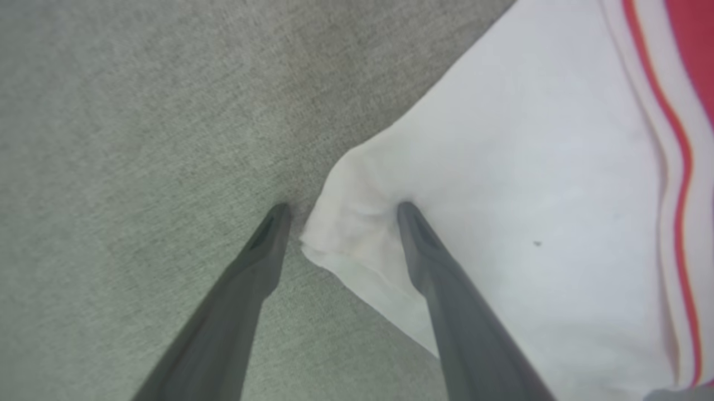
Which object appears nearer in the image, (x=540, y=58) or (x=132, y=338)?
(x=540, y=58)

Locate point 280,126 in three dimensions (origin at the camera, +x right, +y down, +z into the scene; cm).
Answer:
(-2.6, -2.2, 9.2)

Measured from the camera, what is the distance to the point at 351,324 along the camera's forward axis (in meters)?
0.107

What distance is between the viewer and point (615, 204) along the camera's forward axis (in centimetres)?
9.3

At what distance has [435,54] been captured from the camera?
0.086m

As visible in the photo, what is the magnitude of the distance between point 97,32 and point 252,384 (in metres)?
0.149

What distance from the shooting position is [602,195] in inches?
3.65

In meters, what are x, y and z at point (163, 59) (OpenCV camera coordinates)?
(-0.065, -0.045, 0.090)

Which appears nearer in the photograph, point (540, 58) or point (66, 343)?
point (540, 58)

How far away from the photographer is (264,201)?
97 mm

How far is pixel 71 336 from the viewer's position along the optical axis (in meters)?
0.114

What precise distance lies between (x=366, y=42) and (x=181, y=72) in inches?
2.48

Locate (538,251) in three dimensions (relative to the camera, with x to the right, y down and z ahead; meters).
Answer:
(0.066, 0.022, 0.098)

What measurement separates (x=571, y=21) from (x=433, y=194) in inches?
2.73

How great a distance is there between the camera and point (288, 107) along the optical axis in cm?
9.1

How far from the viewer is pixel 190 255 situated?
0.103m

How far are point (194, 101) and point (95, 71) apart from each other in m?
0.039

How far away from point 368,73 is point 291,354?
0.113 meters

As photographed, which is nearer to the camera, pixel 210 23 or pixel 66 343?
pixel 210 23

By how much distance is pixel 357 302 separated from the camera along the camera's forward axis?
0.105 meters

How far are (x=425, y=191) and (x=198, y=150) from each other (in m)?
0.081
